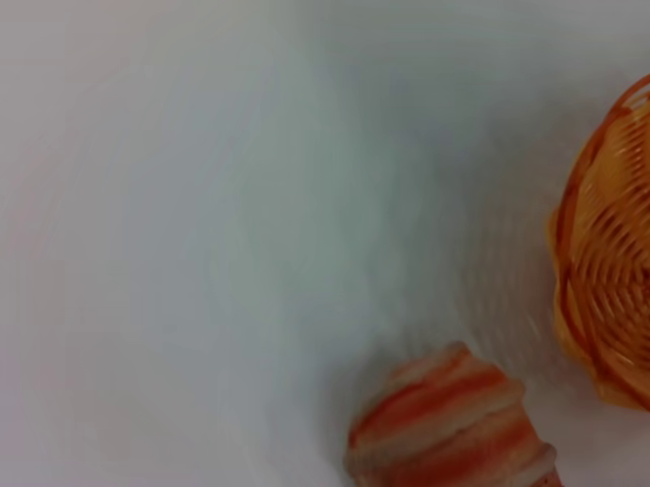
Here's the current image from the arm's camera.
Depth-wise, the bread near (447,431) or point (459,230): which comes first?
The bread near (447,431) is closer to the camera.

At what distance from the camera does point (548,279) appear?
Maybe 0.241m.

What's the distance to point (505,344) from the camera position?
0.230m, roughly.

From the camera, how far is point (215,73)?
That's 0.240m.

